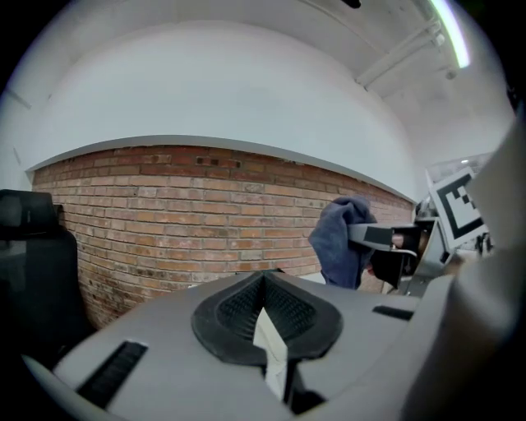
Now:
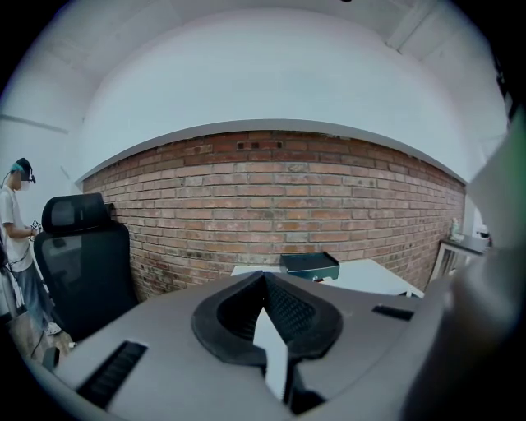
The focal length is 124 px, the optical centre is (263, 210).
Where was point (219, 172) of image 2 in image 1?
[175, 185]
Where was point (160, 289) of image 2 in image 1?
[111, 309]
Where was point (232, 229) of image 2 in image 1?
[185, 247]
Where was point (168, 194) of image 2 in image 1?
[120, 203]
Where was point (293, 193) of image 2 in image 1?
[248, 212]
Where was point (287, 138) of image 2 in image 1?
[246, 159]
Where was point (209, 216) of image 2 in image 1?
[161, 232]
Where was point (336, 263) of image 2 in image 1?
hidden
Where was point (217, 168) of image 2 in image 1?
[173, 180]
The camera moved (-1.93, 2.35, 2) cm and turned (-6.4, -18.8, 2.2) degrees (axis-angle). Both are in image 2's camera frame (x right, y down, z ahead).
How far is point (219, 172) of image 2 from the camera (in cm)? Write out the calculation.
Same point in image 1: (175, 185)
Lens distortion: too large to triangulate
Depth ≈ 60.9 cm
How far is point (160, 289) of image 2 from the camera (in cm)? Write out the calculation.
Same point in image 1: (111, 309)
Lens distortion: too large to triangulate
Depth ≈ 70.5 cm
